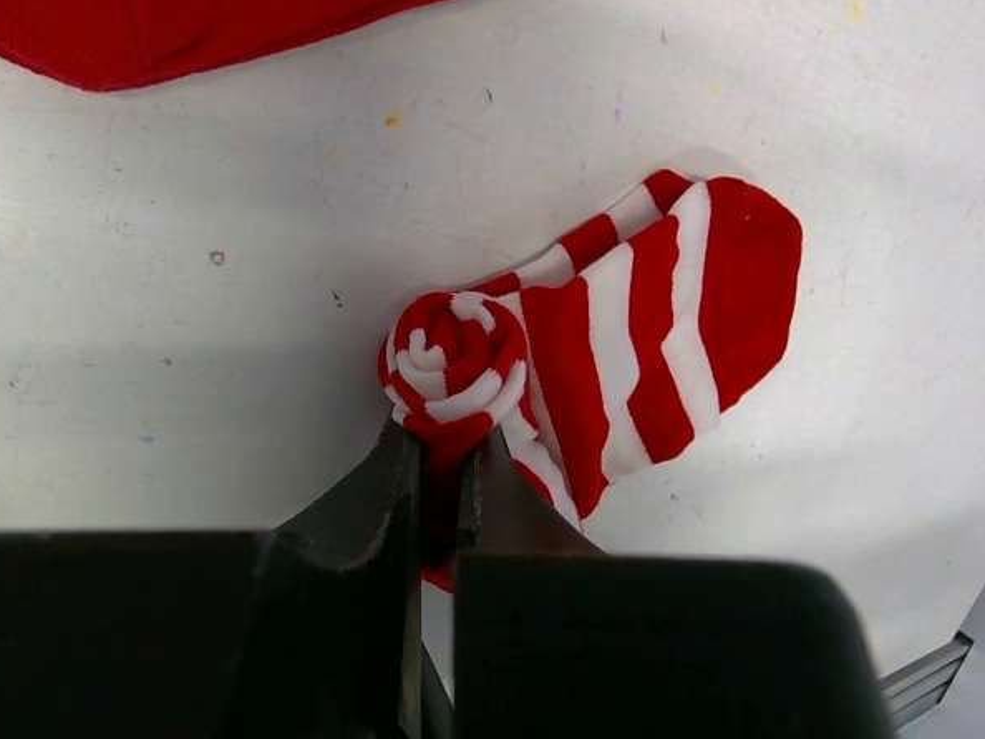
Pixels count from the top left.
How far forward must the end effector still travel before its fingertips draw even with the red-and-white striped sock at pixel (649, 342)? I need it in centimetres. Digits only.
3.2

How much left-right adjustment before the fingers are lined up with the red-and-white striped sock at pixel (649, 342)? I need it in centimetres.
5.1 right

